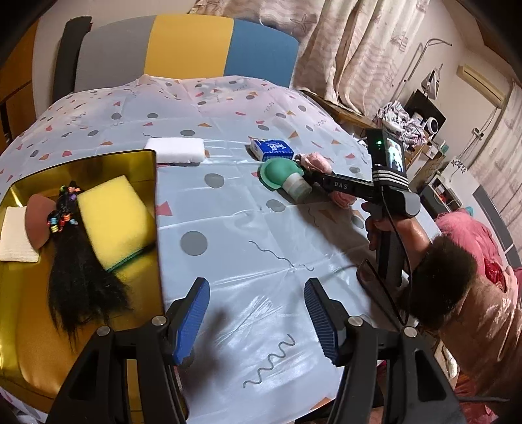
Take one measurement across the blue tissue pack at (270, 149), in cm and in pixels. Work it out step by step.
Physical size ≈ 8.4 cm
Edges: (250, 149), (293, 151)
Size in the image = √((293 - 250)² + (151 - 149)²) = 43 px
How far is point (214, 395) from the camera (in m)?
0.126
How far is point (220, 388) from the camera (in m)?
0.132
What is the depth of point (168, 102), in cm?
47.2
